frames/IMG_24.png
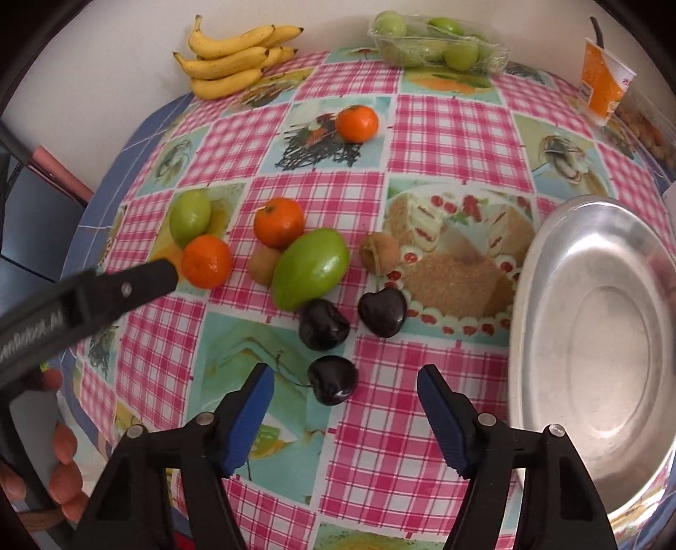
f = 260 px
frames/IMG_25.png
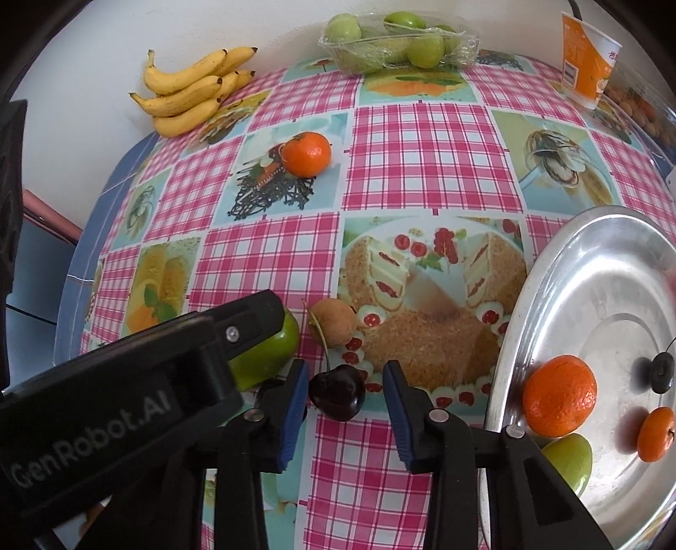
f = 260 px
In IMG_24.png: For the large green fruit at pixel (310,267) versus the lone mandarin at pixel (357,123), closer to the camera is the large green fruit.
